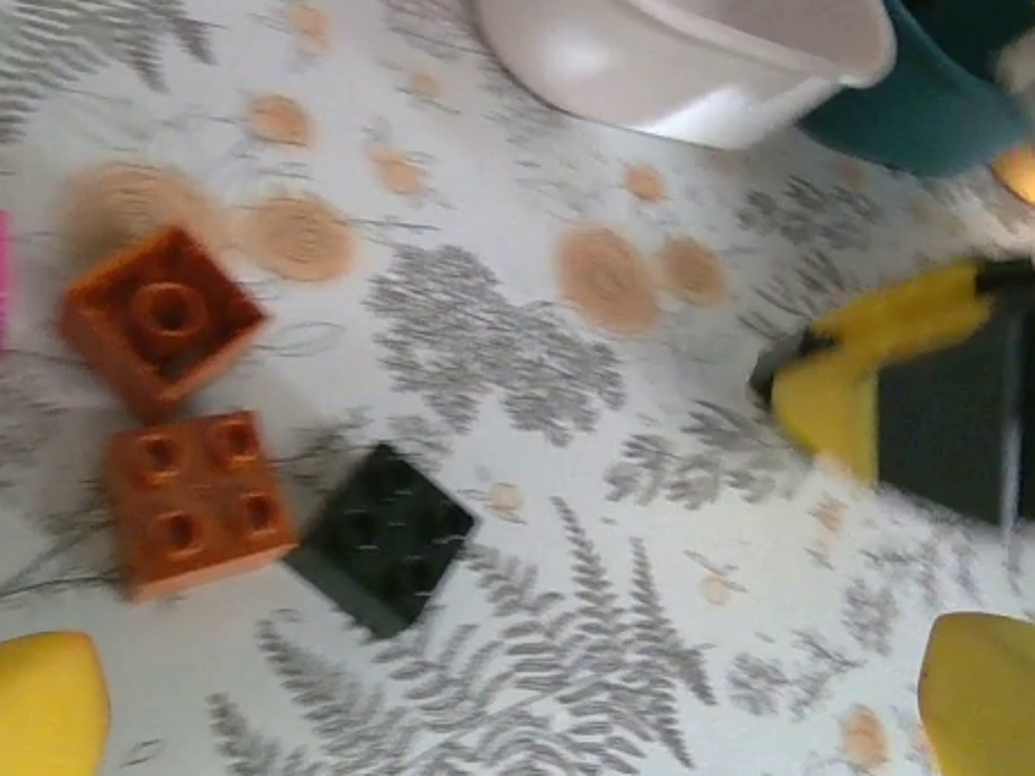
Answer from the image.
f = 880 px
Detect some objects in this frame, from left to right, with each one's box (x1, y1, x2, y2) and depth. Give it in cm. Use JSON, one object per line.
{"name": "orange toy brick", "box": [61, 228, 268, 424], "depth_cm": 19.6}
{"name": "orange toy brick", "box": [104, 411, 298, 600], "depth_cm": 17.7}
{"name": "black toy brick", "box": [286, 444, 476, 638], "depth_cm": 19.4}

